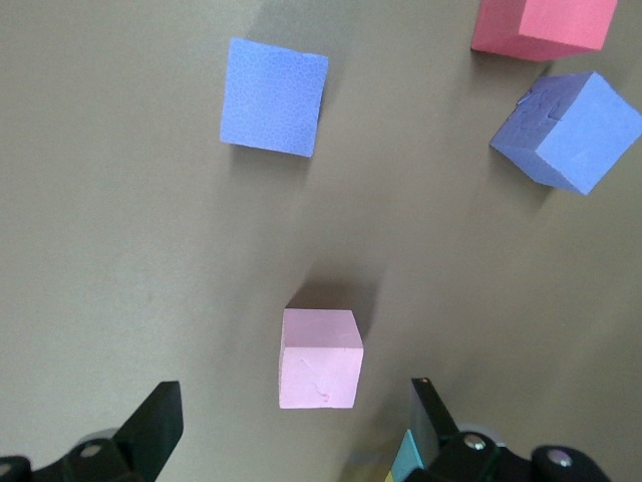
* **fingertips nearer the pink block at (322, 346) or the light blue block at (273, 82):** The pink block
